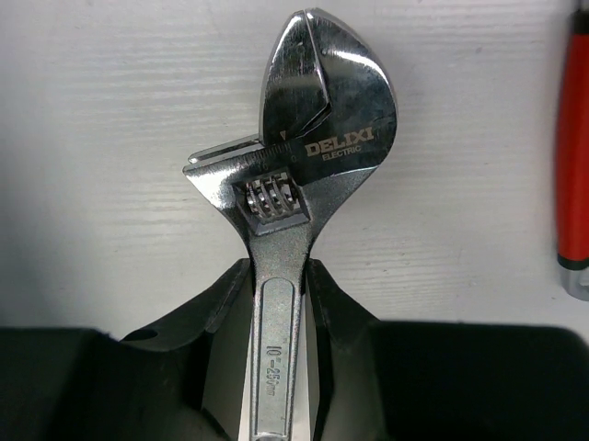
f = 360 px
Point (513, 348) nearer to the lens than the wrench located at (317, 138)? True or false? True
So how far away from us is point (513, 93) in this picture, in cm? 13.2 centimetres
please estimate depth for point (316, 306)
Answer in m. 0.094 metres
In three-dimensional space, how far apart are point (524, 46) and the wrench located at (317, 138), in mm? 85 millimetres
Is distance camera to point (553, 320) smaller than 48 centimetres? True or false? True
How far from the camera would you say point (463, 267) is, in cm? 17.5 centimetres
